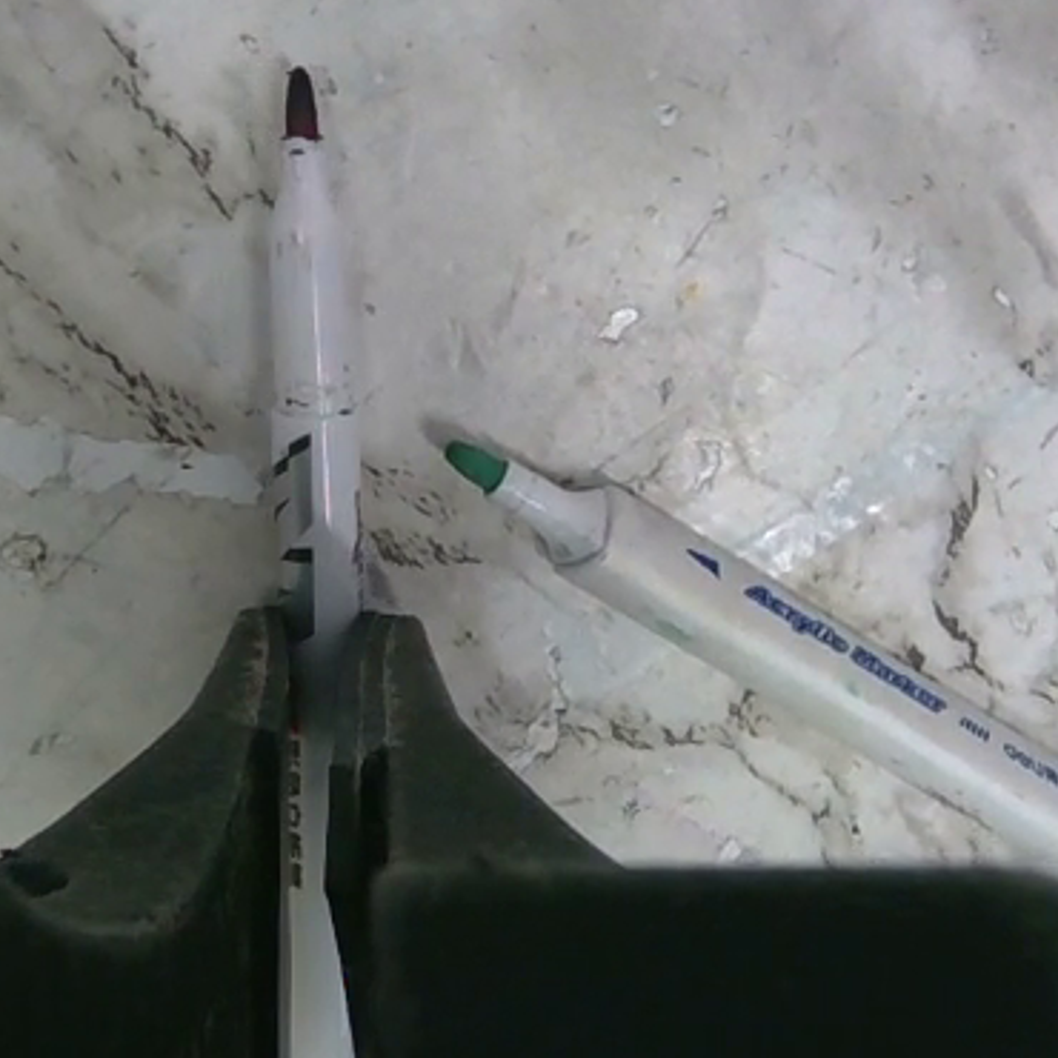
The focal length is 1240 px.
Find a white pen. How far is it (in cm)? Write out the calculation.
Position in the image: (621, 547)
Edges: (775, 695), (825, 612)
Apparent span = √((825 − 775)² + (695 − 612)²) = 97 px
Physical span ≈ 1.2 cm
Depth = focal length × physical span / apparent span = 1240 × 1.2 / 97 = 15.3 cm
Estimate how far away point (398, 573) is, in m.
0.152
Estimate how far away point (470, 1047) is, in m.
0.031
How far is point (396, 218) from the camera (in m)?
0.138
